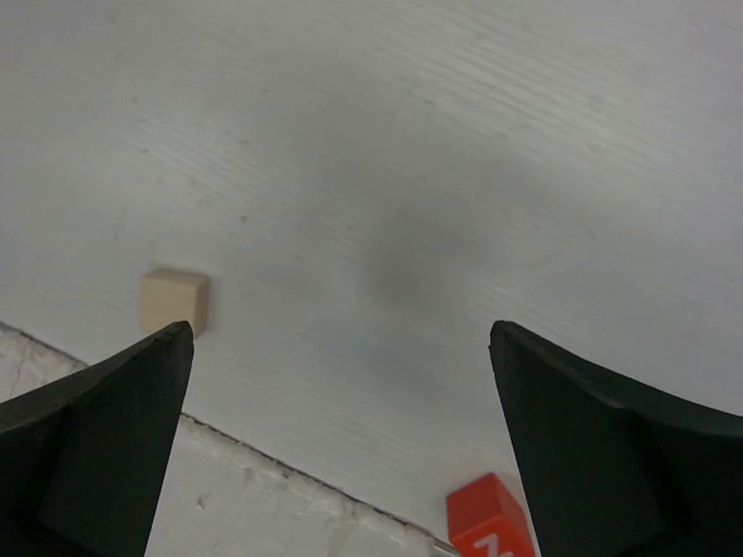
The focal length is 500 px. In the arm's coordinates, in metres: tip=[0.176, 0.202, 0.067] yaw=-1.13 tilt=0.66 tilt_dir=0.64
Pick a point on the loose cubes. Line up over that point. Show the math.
Loose cubes: pixel (173, 301)
Where the gripper would land: (372, 260)
Gap right in the image ~ -0.092 m
Gap up in the image ~ -0.019 m
Image right, in the arm's axes = (cos(yaw), sin(yaw)) = (cos(-1.13), sin(-1.13)) = (0.427, -0.904)
Image up, in the arm's axes = (-sin(yaw), cos(yaw)) = (0.904, 0.427)
Move = gap right * image right + gap up * image up = -0.092 * (0.427, -0.904) + (-0.019) * (0.904, 0.427) = (-0.056, 0.075) m
Goal = tip + move = (0.176, 0.202) + (-0.056, 0.075) = (0.120, 0.277) m
Distance to move = sqrt((-0.056)**2 + 0.075**2) = 0.094 m
Lined up before moving (within 0.02 m)? 0.094 >= 0.02, so no
